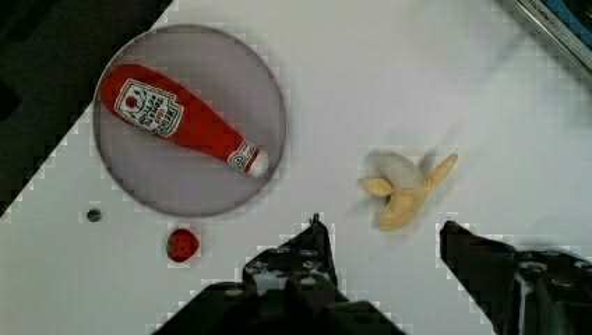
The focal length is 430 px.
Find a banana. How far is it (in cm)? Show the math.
Position in the image: (401, 191)
Endpoints: (406, 224), (408, 159)
Apparent span = √((408 − 406)² + (224 − 159)²) = 65 px
Actual span ≈ 8.9 cm
Depth = focal length × actual span ÷ apparent span = 430 × 8.9 ÷ 65 = 58.9 cm
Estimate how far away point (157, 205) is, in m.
0.562
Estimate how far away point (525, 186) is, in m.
0.595
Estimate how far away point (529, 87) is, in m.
0.600
